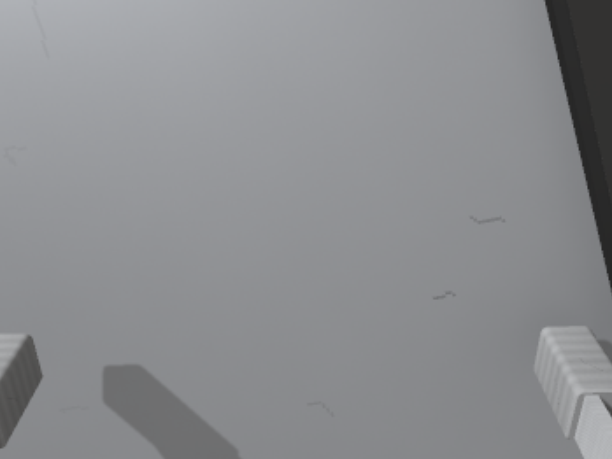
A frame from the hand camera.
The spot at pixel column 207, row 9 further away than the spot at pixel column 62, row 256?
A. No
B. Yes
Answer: A. No
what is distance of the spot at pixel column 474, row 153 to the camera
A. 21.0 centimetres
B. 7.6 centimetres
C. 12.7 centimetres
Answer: C. 12.7 centimetres
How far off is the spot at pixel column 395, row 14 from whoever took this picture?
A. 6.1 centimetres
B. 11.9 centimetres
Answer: B. 11.9 centimetres
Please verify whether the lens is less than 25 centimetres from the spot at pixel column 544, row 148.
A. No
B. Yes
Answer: B. Yes
